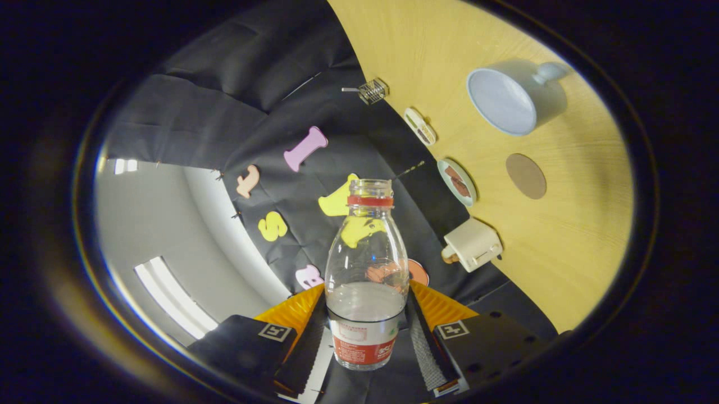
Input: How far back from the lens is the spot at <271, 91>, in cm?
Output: 77.5
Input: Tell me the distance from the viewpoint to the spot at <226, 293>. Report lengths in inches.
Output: 40.4
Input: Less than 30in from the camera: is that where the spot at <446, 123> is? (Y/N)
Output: Y
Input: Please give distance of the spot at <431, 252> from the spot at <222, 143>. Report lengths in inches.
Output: 62.4
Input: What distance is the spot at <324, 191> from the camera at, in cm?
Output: 96.1
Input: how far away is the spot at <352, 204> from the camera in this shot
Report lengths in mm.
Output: 107
